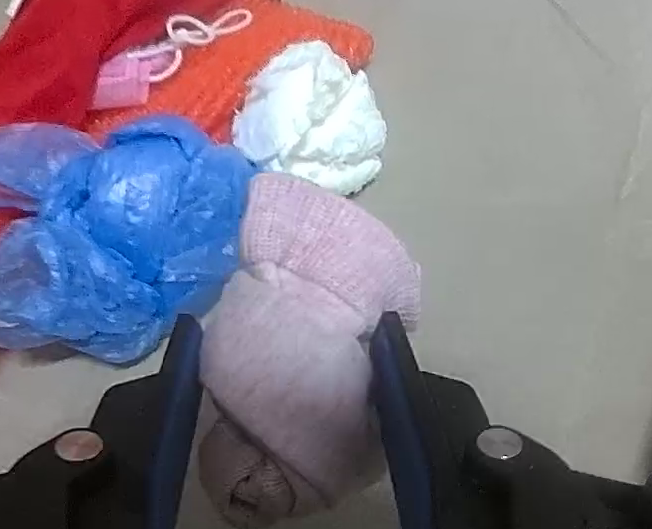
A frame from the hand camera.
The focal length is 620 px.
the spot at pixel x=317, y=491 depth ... 10.3 centimeters
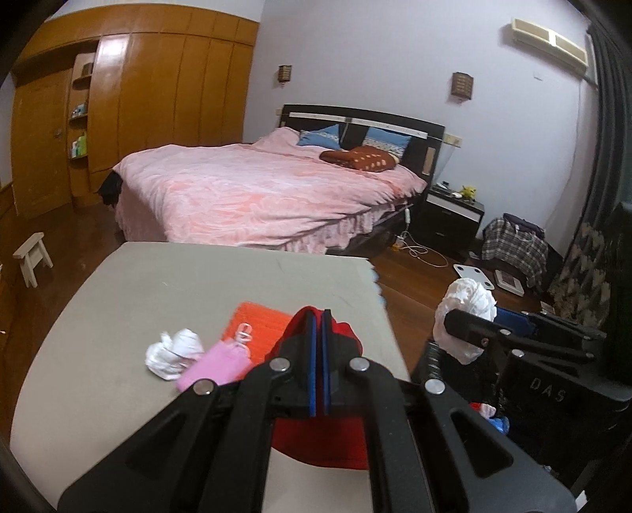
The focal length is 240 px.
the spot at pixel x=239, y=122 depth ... 313.3 centimeters
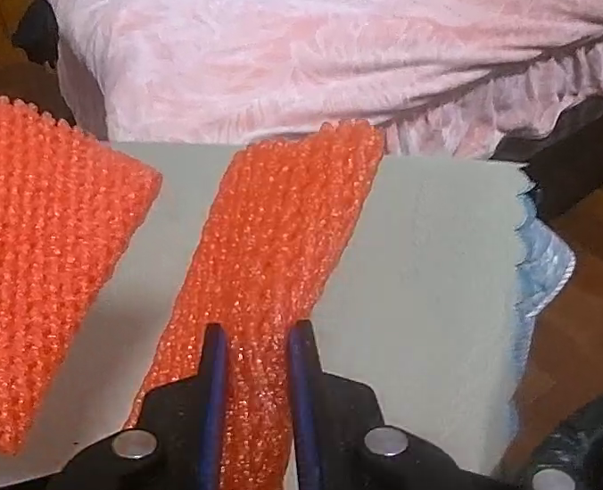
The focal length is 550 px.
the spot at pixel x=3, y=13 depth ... 258.2 centimeters
